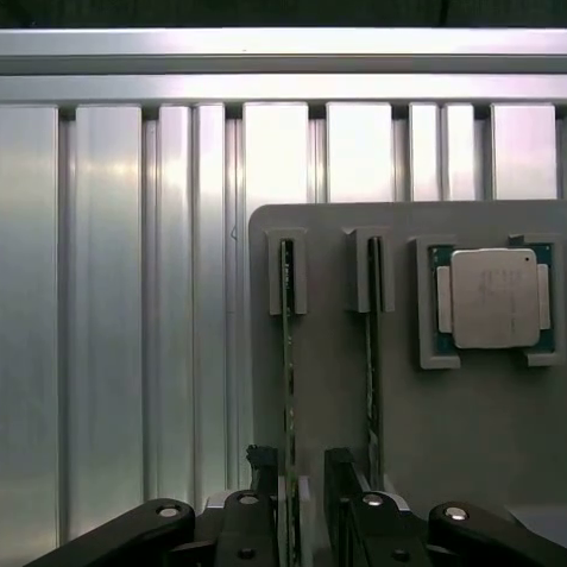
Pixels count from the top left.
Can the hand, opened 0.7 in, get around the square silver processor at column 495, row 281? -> No
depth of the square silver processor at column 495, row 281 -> Close to 20.1 cm.
